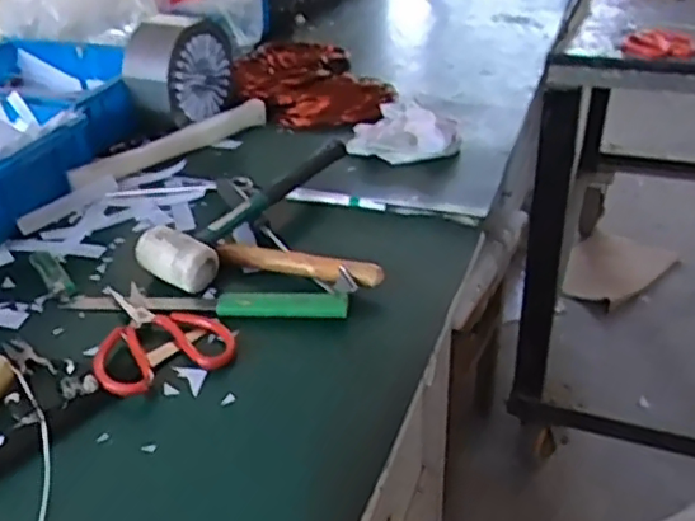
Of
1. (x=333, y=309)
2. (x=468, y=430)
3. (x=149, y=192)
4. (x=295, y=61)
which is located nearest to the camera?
(x=333, y=309)

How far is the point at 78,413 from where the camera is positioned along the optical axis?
0.555 m

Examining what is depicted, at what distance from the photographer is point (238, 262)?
71.7 cm

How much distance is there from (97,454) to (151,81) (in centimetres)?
50.4

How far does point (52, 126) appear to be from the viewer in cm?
79.0

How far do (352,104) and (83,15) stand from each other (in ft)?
1.297

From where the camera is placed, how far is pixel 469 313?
3.914 feet

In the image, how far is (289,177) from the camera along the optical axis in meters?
0.783

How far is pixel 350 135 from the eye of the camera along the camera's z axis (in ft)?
2.997

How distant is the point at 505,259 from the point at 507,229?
0.060 meters

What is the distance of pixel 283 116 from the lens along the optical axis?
1.024 meters

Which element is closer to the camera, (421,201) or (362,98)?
(421,201)

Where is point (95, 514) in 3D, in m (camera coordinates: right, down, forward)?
(-0.166, 0.167, 0.482)

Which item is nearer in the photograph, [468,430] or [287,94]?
[287,94]

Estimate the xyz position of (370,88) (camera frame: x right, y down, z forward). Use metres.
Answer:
(0.031, -0.235, 1.015)

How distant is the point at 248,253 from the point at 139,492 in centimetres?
26.7

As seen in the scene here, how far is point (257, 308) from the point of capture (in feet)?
2.157

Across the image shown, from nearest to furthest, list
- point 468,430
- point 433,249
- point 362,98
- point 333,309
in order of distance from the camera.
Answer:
1. point 333,309
2. point 433,249
3. point 362,98
4. point 468,430

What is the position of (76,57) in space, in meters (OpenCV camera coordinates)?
(-0.373, -0.279, 1.009)

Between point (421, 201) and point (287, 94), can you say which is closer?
point (421, 201)

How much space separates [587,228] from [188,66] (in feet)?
4.982

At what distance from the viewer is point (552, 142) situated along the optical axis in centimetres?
86.3

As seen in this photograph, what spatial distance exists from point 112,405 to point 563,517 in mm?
1185
